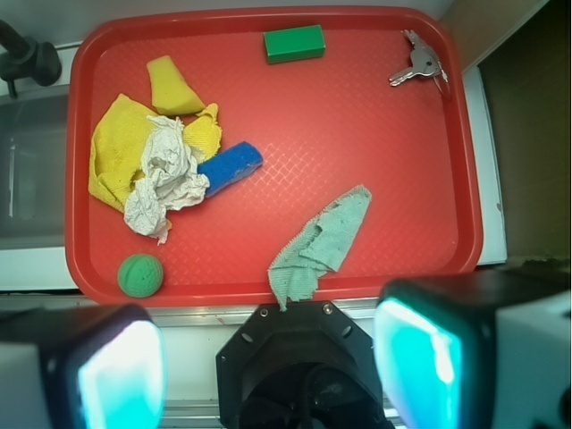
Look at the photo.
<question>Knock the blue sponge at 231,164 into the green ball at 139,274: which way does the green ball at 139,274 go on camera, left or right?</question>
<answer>left</answer>
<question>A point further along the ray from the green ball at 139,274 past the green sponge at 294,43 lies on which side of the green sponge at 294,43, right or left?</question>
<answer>right</answer>
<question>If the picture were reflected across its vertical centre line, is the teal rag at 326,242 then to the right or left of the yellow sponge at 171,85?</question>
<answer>left</answer>
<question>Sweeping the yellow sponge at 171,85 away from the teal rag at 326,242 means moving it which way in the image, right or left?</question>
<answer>left</answer>
